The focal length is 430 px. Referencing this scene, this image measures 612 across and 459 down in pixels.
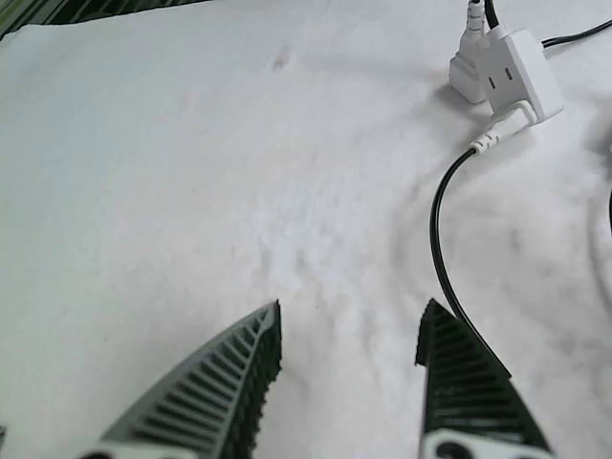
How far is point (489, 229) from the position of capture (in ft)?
0.727

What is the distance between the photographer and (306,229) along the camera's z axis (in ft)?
0.815

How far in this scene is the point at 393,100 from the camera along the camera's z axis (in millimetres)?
292

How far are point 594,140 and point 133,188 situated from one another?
0.944 feet

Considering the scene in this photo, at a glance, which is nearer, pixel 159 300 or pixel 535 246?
pixel 535 246

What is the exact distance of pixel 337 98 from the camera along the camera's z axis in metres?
0.308

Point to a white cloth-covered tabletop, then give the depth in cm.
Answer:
[191,173], 29.8 cm

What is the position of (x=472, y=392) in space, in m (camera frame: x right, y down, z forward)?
(0.035, 0.034, 0.091)

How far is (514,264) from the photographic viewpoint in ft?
0.681

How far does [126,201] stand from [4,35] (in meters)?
0.446

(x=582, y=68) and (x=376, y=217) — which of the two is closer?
(x=376, y=217)

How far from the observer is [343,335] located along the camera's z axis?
207mm

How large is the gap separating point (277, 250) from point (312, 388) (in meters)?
0.080

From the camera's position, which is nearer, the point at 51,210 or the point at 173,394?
the point at 173,394

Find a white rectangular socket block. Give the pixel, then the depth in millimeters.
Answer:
(520,58), 224 millimeters

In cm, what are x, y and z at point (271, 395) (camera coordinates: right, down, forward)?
(-1.6, 7.6, 19.9)

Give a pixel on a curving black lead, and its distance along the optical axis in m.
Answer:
(434, 230), 0.211 m

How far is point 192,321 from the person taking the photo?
231 millimetres

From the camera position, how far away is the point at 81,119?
370 millimetres
